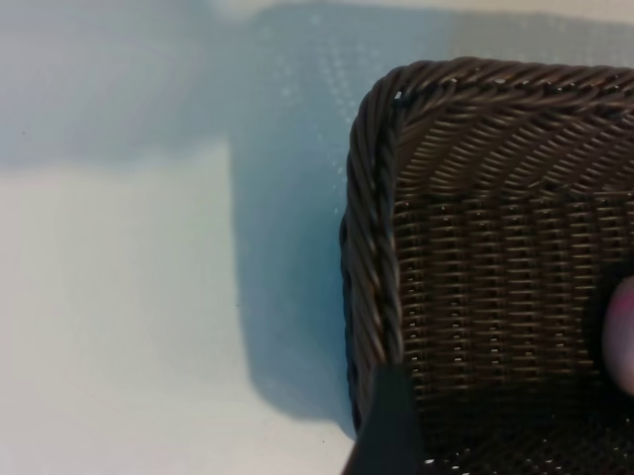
<question>Guess how far point (x=103, y=270) is from the lens.</question>
<answer>7.9 in</answer>
<question>What depth would a depth sensor at the camera report for the basket at (x=371, y=248)?</question>
<answer>6.2 in</answer>
<question>Quick sanity check: point (x=85, y=174) more than 6 in out from the camera?</question>
<answer>Yes</answer>
<question>Point (x=308, y=284) or point (x=28, y=279): which one is farther away from the camera?</question>
<answer>Point (x=308, y=284)</answer>
<question>How far is point (x=108, y=297) from me, looking through this camera?</question>
<answer>7.8 in</answer>
